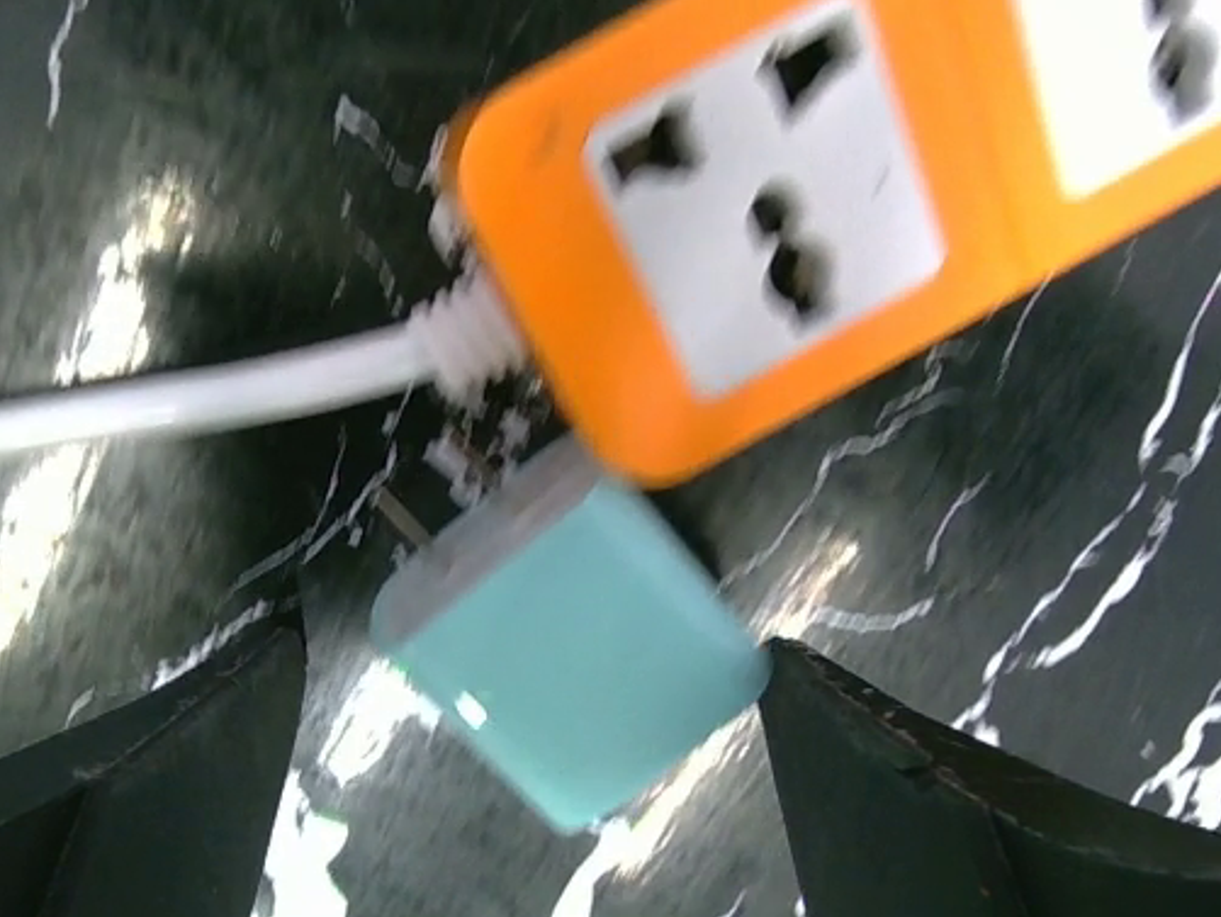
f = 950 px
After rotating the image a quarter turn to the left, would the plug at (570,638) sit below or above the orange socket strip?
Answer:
Below
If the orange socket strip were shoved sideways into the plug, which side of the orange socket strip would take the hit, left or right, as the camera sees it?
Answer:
Left
